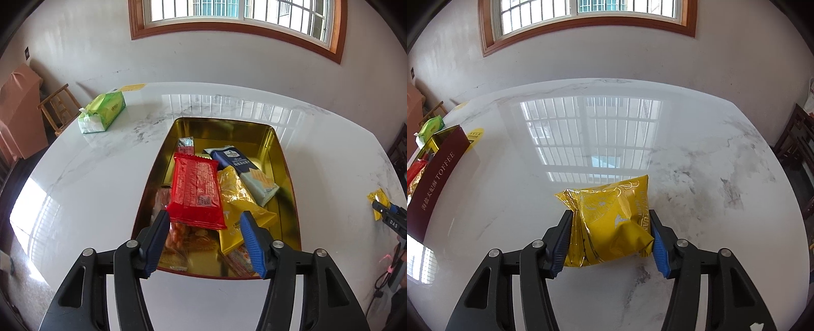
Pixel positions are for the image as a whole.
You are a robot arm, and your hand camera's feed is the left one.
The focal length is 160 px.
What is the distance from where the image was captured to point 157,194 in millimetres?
175

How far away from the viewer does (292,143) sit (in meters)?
0.298

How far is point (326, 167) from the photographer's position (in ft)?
0.842

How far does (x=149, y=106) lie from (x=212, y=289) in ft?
1.461

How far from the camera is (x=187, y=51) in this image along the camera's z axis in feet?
2.706

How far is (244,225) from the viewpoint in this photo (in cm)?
10.1

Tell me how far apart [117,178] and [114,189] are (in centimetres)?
2.2

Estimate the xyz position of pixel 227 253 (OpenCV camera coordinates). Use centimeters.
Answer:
(2.5, 8.3, 14.4)

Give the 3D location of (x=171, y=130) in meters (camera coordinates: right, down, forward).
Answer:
(-0.053, -0.066, 0.240)

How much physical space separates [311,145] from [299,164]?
0.298ft

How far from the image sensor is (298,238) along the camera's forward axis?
0.132 m

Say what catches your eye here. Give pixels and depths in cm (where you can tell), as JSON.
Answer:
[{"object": "gold tin", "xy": [287, 178], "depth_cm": 18.4}, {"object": "red snack pack", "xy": [196, 193], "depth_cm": 15.4}, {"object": "yellow foil pack", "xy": [239, 198], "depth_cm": 16.6}, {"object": "green tissue pack", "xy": [102, 112], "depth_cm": 31.5}, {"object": "navy-and-pale-blue biscuit pack", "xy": [243, 171], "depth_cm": 21.0}, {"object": "orange-filled clear packet", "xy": [178, 234]}]

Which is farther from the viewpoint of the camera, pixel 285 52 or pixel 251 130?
pixel 285 52

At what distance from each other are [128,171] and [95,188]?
7.1 cm

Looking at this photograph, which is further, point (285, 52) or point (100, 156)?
point (285, 52)

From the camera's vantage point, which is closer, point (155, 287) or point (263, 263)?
point (263, 263)

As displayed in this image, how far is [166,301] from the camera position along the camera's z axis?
0.132 m

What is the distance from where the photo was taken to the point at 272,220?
15.8 cm
